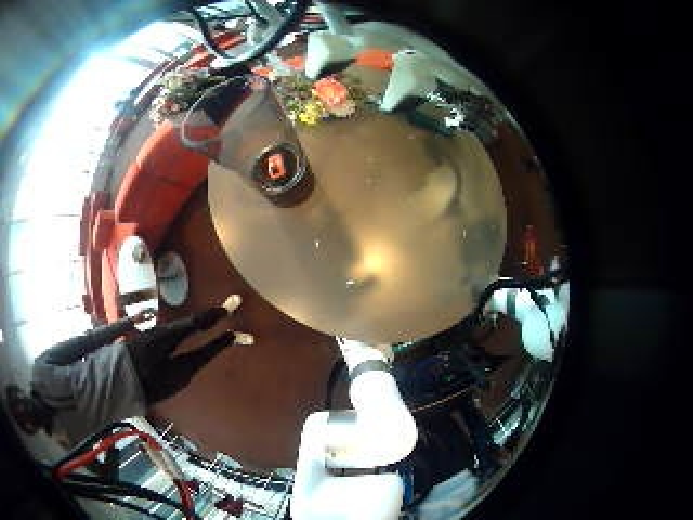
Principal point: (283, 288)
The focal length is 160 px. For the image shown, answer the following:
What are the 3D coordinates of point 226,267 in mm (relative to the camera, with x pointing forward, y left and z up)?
(1346, 474, 180)

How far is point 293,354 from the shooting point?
1.26m

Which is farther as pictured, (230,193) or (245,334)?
(245,334)

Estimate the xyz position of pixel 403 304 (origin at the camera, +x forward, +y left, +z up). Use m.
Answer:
(0.299, -0.265, -0.035)

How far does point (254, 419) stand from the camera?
5.085ft

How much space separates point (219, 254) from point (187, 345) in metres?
1.18

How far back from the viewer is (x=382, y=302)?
1.031 ft

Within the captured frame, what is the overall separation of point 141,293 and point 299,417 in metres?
1.79

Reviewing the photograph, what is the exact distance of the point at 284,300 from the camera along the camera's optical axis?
15.17 inches

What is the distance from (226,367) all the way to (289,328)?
2.828ft

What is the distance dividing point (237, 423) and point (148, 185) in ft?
8.91

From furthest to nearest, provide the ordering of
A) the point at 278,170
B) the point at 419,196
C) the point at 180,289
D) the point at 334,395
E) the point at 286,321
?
the point at 180,289, the point at 286,321, the point at 334,395, the point at 419,196, the point at 278,170

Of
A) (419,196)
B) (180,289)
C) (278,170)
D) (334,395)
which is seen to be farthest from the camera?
(180,289)

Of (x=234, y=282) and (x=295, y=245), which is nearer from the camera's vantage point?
(x=295, y=245)

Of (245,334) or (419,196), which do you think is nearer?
(419,196)

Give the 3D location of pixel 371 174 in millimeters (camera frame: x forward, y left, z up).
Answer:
(275, -194, 247)

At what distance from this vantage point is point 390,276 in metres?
0.30

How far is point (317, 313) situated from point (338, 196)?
0.27 m

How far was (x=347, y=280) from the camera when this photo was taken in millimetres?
332

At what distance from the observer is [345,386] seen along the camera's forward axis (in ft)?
1.25

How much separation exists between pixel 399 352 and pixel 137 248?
1.77 m

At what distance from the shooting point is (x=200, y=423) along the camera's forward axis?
6.651ft

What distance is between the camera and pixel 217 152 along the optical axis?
0.444 ft
